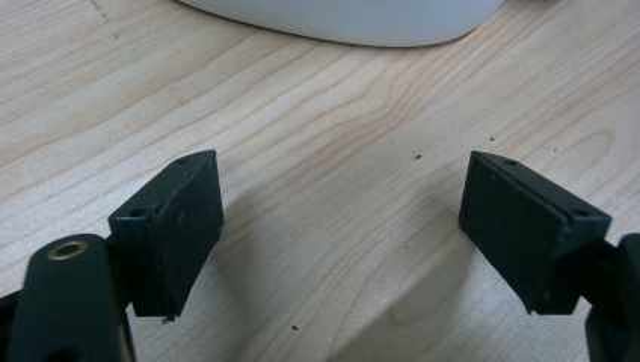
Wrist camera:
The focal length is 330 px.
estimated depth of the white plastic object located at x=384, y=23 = 12.1 cm.
